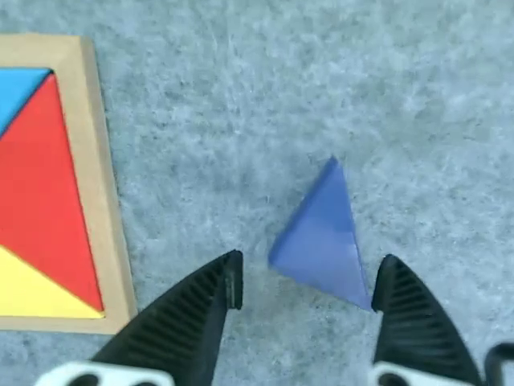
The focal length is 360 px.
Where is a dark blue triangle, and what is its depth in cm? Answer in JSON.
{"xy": [321, 236], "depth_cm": 13.1}
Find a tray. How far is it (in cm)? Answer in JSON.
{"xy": [99, 185], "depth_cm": 12.8}
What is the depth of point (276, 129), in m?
0.126
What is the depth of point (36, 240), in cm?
13.6
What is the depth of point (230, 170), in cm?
13.3
